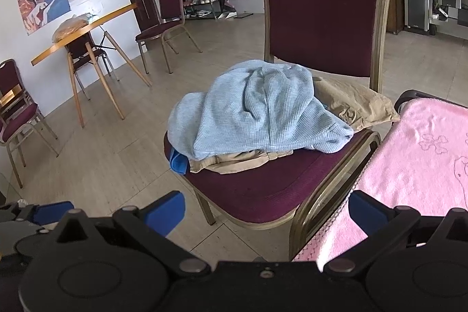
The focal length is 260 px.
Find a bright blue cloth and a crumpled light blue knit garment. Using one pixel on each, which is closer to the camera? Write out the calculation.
Bright blue cloth: at (179, 164), depth ≈ 48.3 cm
Crumpled light blue knit garment: at (263, 111), depth ≈ 43.8 cm
Compare the depths: 43.8 < 48.3
Answer: crumpled light blue knit garment
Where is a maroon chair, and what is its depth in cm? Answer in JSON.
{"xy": [263, 189], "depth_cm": 40.1}
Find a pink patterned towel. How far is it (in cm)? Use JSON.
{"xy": [450, 169], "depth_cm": 40.3}
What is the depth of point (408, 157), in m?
0.454
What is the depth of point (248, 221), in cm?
39.9
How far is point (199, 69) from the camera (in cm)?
206.8
